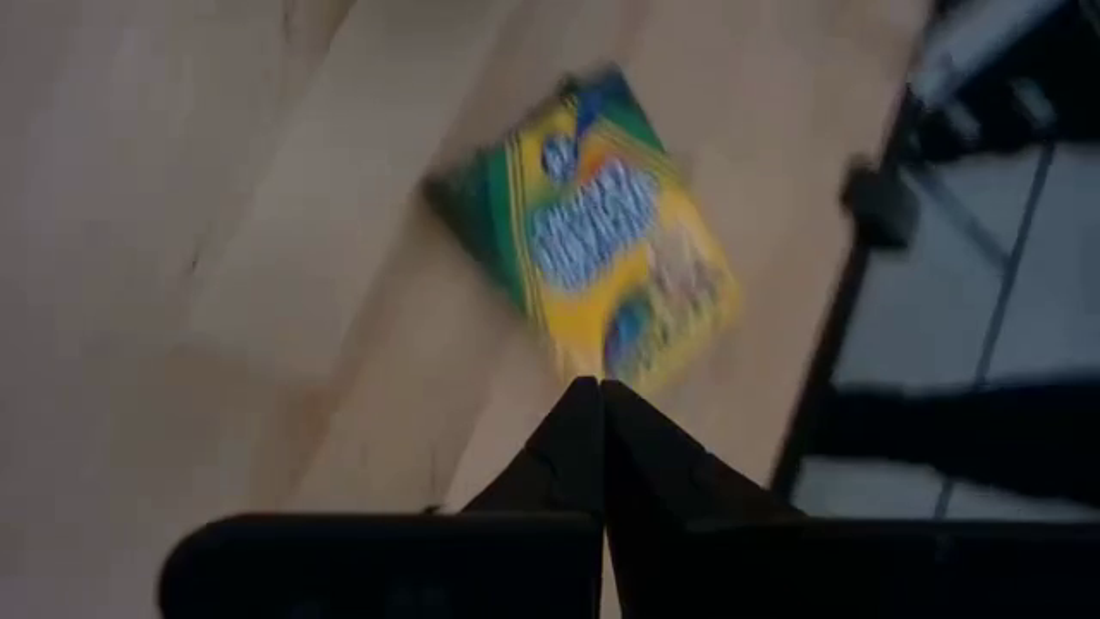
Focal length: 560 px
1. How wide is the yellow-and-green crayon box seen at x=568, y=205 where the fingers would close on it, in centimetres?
9.2
